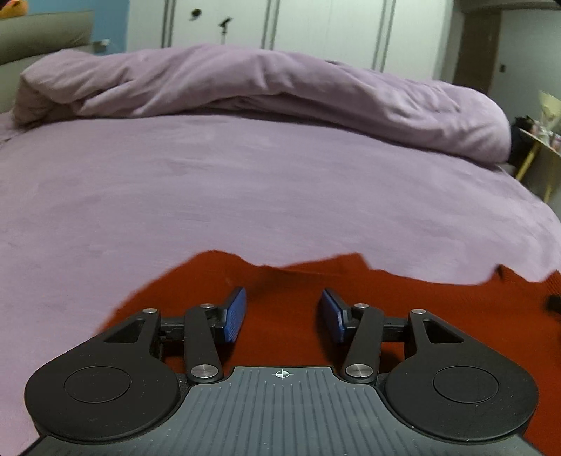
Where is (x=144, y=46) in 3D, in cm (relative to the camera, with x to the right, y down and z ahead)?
(-110.7, -149.1, 149.8)

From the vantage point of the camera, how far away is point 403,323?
0.308ft

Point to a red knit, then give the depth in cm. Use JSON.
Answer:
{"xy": [280, 280], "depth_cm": 16.7}

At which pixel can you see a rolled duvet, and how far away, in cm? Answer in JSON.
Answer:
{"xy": [280, 81], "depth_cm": 50.7}

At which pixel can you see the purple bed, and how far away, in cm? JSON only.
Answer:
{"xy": [245, 182], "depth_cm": 29.4}

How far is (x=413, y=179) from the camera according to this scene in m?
0.374

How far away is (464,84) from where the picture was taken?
238.7cm

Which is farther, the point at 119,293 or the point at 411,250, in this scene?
the point at 411,250

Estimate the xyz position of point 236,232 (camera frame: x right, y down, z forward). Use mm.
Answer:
(-39, 0, 221)

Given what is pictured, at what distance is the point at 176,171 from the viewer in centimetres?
30.0

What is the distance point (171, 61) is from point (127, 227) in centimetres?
54.9

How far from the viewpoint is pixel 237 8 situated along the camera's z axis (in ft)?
4.403

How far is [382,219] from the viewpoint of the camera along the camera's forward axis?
0.864 ft

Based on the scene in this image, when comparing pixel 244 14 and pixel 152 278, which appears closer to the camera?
pixel 152 278

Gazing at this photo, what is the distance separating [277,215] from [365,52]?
6.055ft

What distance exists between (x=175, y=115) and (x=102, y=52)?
1.687 meters

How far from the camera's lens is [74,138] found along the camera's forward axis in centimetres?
39.7

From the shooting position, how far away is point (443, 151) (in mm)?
567

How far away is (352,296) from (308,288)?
0.029m

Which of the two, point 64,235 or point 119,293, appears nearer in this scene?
point 119,293
